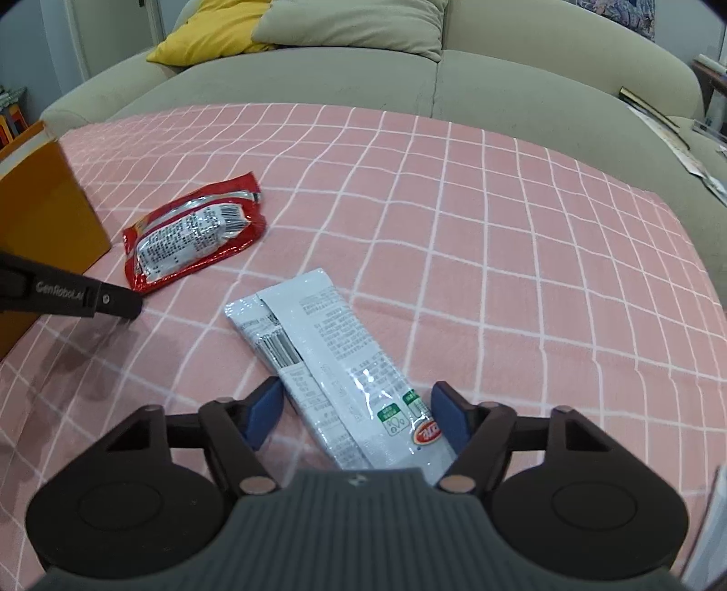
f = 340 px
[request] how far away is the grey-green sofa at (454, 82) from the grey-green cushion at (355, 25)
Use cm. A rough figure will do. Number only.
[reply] 31
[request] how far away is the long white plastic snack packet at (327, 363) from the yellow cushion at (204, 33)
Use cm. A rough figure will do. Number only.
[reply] 98
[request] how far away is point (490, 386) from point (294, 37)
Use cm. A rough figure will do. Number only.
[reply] 83
